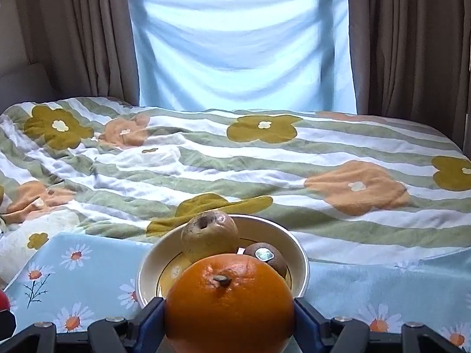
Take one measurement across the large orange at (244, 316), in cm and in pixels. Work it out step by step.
True size ≈ 5.0 cm
Edges: (165, 316), (293, 316)
Size in the image = 293 - 165 = 128 px
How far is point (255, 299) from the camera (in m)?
0.117
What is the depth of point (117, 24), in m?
1.374
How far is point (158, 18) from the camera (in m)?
1.431
